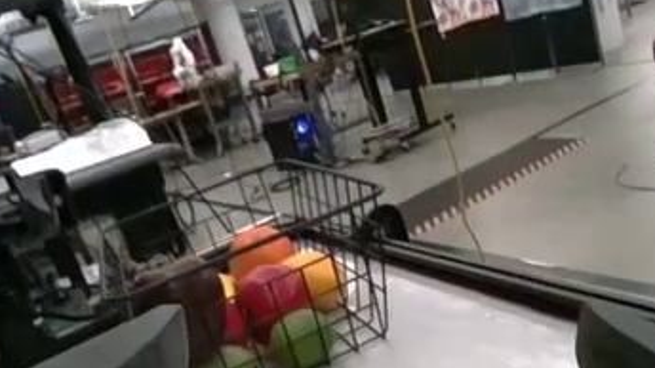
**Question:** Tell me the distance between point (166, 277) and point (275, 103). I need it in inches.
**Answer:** About 172.3 inches, straight-line.

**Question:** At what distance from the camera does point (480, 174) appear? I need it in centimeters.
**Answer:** Somewhere near 347.4 centimeters.

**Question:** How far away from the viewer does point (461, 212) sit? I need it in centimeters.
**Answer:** Looks like 292.7 centimeters.

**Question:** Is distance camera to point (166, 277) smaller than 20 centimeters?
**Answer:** no

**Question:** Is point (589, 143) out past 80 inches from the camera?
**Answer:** yes

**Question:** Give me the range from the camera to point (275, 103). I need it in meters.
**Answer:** It's 4.782 meters away.

